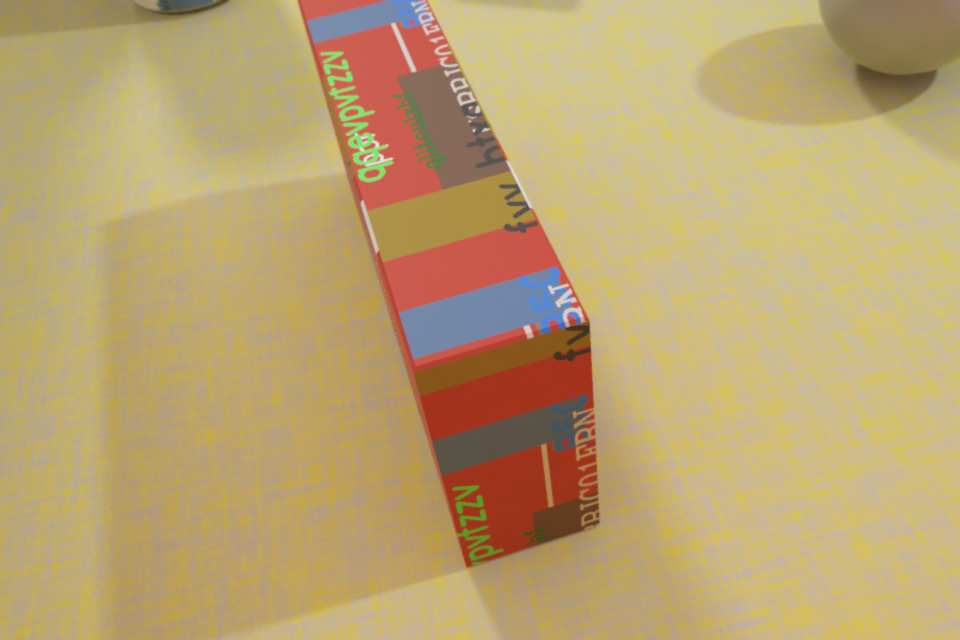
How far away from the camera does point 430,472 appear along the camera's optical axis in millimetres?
272

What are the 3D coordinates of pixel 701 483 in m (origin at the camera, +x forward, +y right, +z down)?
(0.259, 0.061, 0.045)

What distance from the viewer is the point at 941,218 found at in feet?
1.034

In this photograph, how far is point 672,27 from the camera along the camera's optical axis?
1.347 ft

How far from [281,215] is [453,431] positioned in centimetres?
17.7

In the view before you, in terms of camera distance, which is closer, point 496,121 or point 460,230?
point 460,230

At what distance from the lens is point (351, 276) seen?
33.0 centimetres

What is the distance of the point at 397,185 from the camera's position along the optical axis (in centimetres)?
22.8

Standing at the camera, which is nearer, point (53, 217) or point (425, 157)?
point (425, 157)

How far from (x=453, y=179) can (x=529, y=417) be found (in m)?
0.060

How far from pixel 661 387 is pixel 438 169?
0.329 ft

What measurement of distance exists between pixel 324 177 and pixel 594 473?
187 mm

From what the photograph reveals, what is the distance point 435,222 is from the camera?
0.217 m

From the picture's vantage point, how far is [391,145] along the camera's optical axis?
23.9 cm

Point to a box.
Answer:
(462,279)

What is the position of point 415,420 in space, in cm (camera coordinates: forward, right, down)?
(28.5, -1.9, 3.0)

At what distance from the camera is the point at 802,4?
16.16 inches

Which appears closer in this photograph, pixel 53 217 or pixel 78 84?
pixel 53 217
